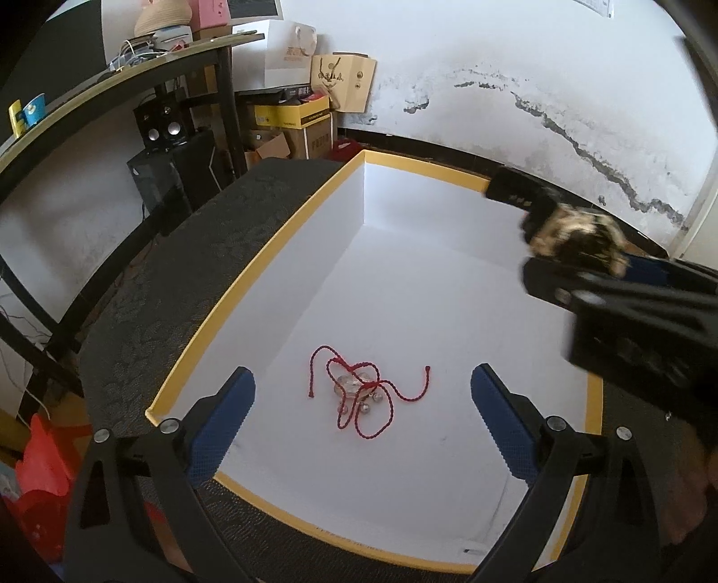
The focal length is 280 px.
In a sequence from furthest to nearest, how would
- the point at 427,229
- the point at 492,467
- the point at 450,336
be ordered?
the point at 427,229
the point at 450,336
the point at 492,467

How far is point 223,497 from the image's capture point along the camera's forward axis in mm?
159

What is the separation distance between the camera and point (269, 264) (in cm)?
19.0

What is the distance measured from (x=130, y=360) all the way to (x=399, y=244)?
1.181 feet

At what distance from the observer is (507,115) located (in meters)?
1.08

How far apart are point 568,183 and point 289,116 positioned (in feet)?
5.04

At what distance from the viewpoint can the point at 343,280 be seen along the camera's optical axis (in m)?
0.30

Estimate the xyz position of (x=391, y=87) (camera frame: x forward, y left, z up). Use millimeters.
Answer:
(1221, -172, 1127)

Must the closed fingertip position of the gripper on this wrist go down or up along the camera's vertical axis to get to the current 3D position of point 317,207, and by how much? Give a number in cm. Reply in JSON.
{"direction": "up", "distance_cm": 10.7}

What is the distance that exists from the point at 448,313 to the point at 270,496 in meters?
0.24

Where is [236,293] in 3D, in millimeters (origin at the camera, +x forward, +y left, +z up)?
(163, 79, -2)

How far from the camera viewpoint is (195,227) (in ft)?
1.20

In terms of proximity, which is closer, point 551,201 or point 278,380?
point 551,201

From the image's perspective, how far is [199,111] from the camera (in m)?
0.90

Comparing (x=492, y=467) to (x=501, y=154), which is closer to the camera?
(x=492, y=467)

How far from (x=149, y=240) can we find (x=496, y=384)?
4.683 ft

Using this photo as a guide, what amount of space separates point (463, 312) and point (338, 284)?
0.454 ft

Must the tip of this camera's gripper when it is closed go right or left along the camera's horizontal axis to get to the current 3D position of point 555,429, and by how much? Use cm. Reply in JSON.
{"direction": "right", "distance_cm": 6.1}

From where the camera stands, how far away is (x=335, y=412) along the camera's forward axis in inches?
8.42

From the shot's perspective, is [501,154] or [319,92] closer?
[319,92]

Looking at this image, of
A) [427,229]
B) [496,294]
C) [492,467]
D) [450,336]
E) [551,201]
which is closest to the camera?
[551,201]

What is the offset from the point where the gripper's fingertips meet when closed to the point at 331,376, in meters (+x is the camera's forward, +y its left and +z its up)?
(0.098, 0.024, -0.039)

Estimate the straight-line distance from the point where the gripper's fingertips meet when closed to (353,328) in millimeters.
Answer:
135

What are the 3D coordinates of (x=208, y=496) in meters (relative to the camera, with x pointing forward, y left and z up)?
(0.157, 0.128, -0.174)

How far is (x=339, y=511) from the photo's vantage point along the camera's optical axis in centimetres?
16.2

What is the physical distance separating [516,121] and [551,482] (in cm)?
161.0

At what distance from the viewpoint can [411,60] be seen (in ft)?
3.46
